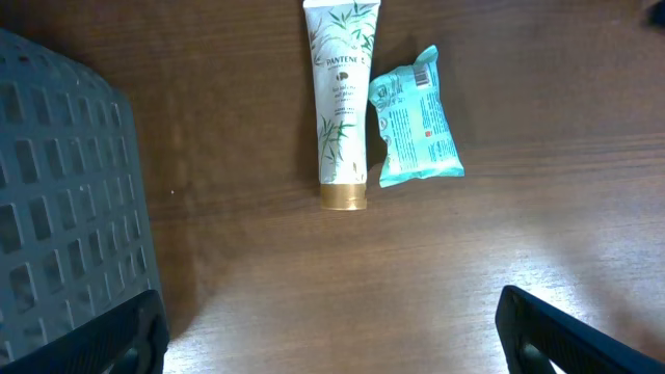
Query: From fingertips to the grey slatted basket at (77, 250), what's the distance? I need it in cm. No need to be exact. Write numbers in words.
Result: Twenty-four centimetres
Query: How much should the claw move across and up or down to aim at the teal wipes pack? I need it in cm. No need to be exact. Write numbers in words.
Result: Seven centimetres to the right, then one centimetre up
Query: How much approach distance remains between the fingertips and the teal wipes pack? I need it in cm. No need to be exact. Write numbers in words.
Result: Twenty-seven centimetres
